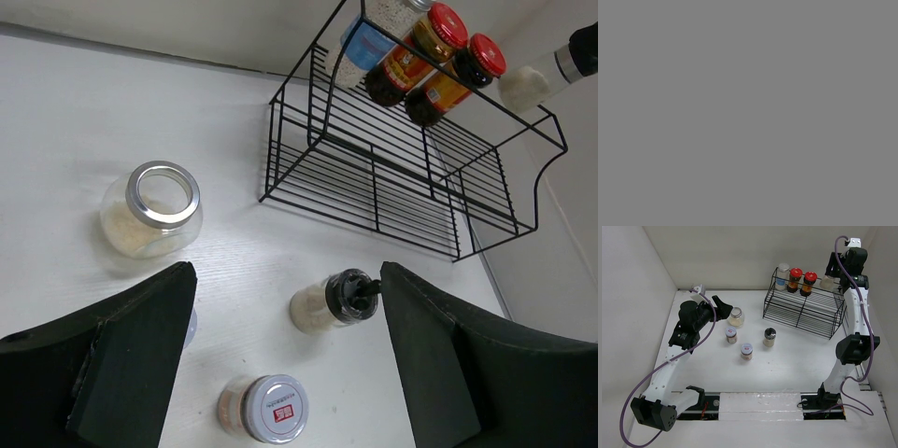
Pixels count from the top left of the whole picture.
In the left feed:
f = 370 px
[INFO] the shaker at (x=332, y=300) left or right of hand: right
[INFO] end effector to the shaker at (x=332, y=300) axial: 0.118 m
